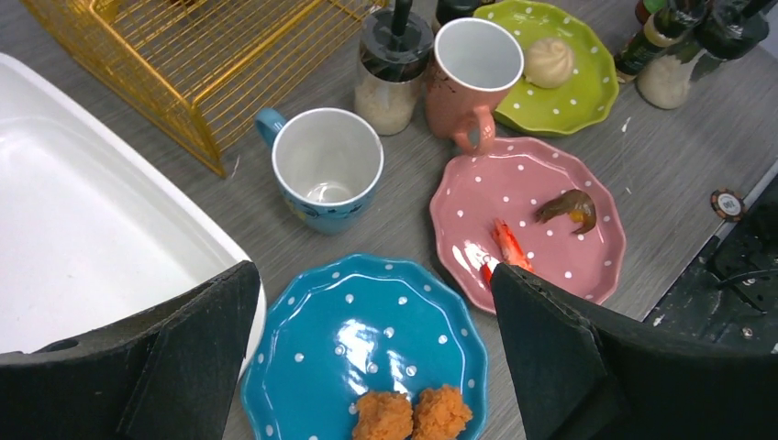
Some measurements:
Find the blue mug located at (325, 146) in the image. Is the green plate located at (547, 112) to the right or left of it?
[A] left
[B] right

B

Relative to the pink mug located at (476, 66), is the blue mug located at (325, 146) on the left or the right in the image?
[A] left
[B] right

A

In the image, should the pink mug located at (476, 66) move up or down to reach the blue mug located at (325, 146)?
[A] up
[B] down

B

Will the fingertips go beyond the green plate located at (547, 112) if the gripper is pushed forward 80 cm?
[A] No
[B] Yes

B

